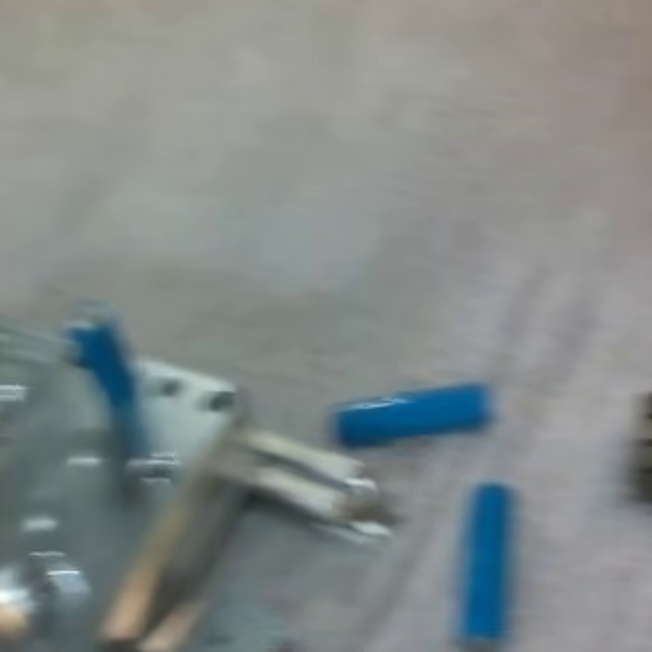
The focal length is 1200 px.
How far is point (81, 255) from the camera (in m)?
0.618
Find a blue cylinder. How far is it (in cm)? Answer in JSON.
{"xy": [378, 419], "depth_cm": 49.6}
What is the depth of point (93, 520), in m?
0.453
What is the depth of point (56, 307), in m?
0.602
